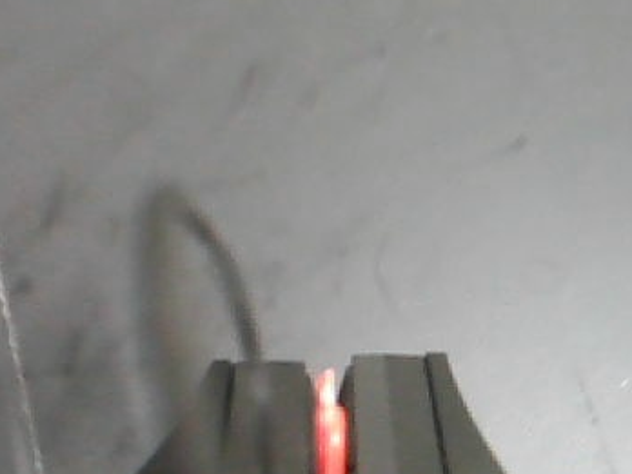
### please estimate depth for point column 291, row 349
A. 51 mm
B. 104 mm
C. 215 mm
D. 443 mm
C

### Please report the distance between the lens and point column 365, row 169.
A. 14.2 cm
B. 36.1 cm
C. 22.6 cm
C

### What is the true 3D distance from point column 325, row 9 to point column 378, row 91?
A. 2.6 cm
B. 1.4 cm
A

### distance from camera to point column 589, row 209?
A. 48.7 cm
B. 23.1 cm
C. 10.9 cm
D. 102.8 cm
B

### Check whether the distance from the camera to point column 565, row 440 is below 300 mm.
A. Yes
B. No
A

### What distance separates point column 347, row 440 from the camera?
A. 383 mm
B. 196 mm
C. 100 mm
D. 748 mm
C

